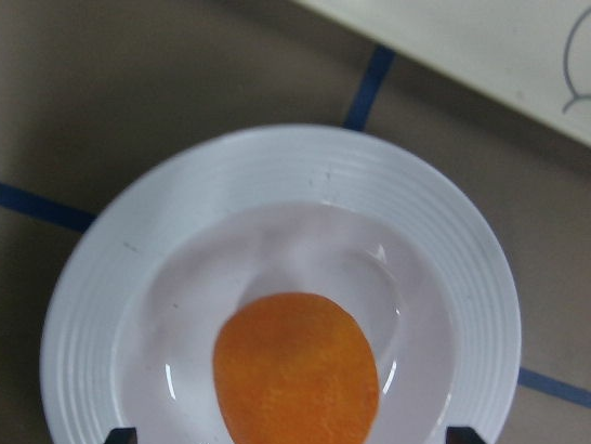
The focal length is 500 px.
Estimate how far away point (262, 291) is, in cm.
24.0
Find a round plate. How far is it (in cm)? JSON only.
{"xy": [329, 211], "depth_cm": 22.5}
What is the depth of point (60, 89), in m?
0.225
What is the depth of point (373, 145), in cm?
21.8
